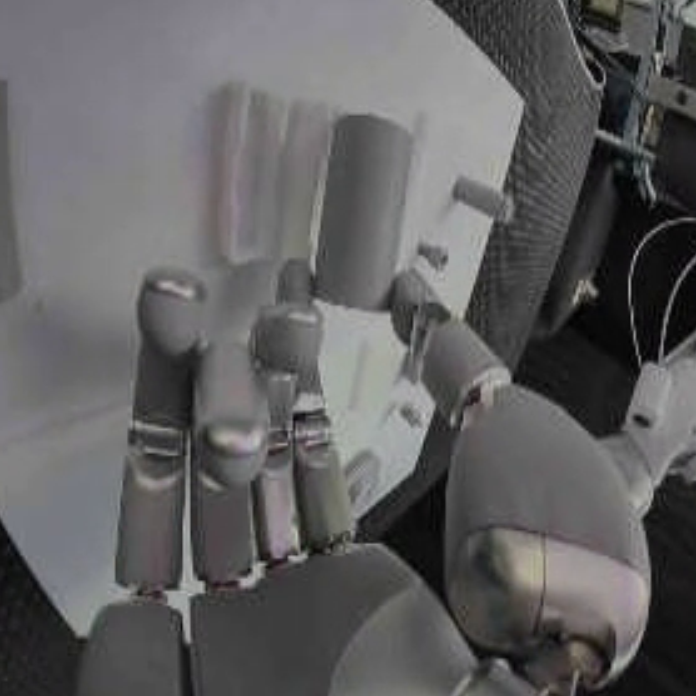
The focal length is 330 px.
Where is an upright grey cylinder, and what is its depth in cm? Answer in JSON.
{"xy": [359, 204], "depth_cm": 11.7}
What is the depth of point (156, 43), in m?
0.079
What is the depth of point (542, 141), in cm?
33.6
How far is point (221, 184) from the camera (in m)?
0.117
